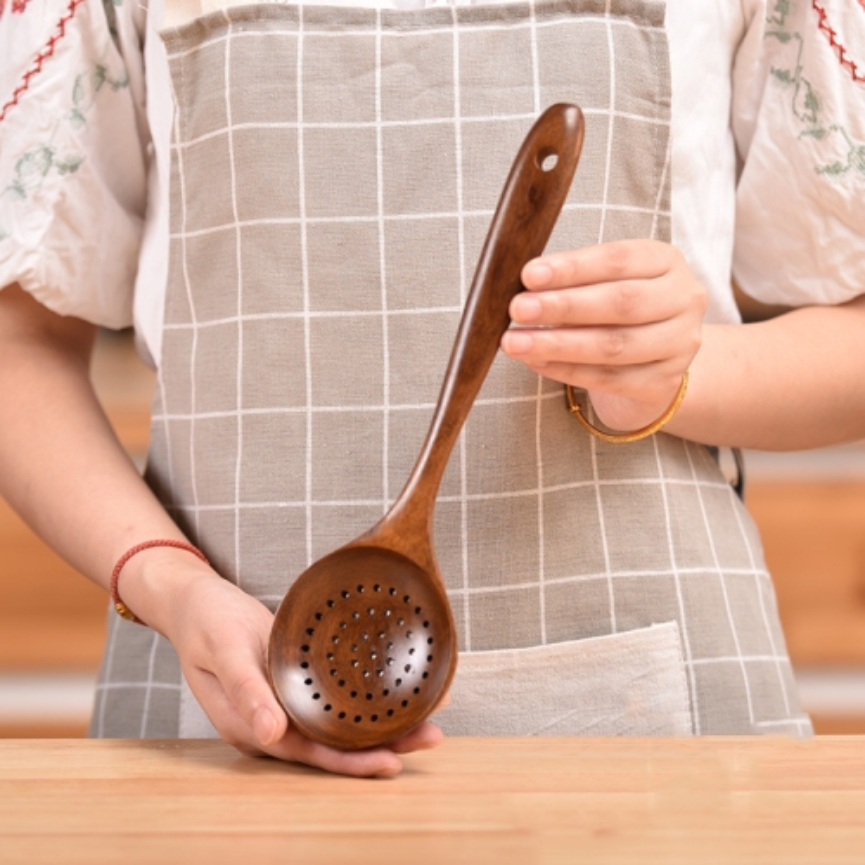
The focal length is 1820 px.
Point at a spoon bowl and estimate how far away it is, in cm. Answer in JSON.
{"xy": [364, 647], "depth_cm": 86.3}
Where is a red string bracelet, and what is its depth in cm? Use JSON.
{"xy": [135, 552], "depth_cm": 100.7}
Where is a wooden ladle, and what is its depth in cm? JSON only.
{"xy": [388, 571], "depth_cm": 87.0}
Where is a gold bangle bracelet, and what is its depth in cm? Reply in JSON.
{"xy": [637, 431], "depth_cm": 98.7}
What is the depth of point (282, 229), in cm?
103.8
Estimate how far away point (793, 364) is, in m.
1.069
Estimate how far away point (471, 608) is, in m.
1.014
